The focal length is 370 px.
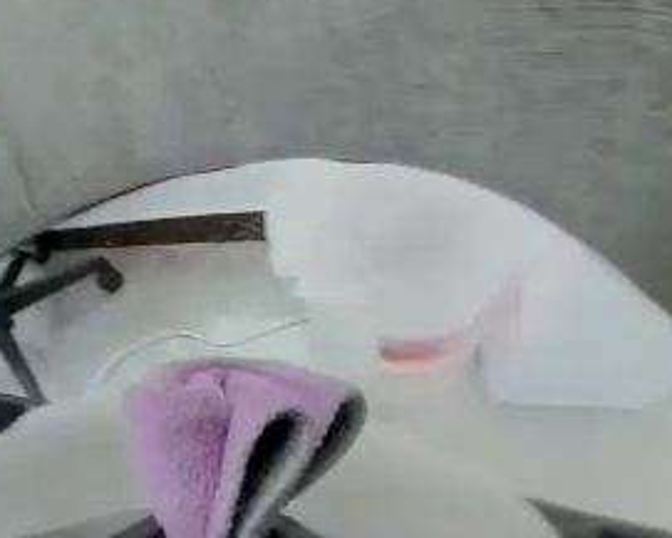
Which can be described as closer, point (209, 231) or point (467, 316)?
point (467, 316)

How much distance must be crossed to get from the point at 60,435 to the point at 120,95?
23.1 cm

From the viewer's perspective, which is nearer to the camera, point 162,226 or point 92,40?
point 92,40

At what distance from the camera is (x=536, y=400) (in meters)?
0.603

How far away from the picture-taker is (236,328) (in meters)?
0.779

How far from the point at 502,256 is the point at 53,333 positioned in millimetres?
1017

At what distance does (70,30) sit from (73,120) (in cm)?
4.6

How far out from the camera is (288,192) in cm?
37.5

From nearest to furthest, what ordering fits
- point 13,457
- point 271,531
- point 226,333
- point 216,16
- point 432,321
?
1. point 271,531
2. point 216,16
3. point 13,457
4. point 432,321
5. point 226,333

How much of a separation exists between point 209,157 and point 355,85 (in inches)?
3.08

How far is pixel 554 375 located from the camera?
0.554 meters

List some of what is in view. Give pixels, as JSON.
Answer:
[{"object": "backrest", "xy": [455, 1]}, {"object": "cloth", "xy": [214, 524]}]

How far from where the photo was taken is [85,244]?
0.969 m

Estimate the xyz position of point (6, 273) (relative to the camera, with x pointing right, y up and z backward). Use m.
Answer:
(-0.921, 0.018, -0.794)

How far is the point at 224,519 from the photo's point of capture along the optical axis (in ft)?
0.245

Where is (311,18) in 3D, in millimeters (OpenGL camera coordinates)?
(-4, 89, -126)

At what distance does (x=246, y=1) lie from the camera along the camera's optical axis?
12.3 cm

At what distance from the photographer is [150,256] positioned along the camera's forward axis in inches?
36.63
